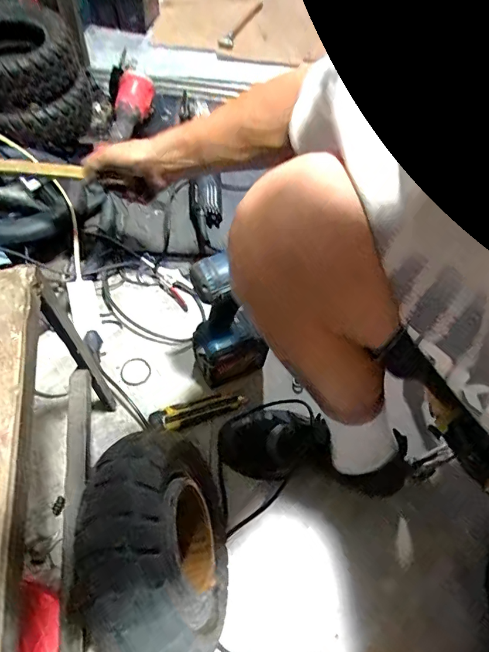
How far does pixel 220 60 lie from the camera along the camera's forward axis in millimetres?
1207

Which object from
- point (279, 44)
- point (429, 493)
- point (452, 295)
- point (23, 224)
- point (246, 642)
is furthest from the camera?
point (279, 44)

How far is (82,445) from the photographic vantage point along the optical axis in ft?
1.701

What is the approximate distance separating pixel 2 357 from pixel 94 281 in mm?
499

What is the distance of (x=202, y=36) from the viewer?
3.972 ft

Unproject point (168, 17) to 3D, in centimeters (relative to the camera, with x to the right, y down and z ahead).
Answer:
(-21.9, -89.2, 125.4)

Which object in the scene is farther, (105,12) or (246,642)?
(105,12)

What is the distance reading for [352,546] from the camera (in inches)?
24.75

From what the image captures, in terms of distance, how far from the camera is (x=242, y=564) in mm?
653

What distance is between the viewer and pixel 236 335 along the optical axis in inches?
26.15

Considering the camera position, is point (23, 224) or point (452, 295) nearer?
point (452, 295)

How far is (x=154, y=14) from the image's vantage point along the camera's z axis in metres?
1.265

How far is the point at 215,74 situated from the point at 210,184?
0.523 meters

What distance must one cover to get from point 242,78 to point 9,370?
1169 millimetres

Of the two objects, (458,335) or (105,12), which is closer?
(458,335)

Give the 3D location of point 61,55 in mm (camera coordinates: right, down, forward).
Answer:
(-359, -530, 848)

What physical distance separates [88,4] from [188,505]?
1.319 m

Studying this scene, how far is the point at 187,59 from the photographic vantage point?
1.163 metres

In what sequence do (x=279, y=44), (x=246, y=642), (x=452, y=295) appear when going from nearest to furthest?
1. (x=452, y=295)
2. (x=246, y=642)
3. (x=279, y=44)

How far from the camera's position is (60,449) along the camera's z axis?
26.60 inches

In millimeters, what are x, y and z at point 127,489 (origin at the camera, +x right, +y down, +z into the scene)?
(-112, 156, 416)

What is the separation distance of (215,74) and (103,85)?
0.308 metres

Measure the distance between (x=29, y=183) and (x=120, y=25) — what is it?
0.688 metres
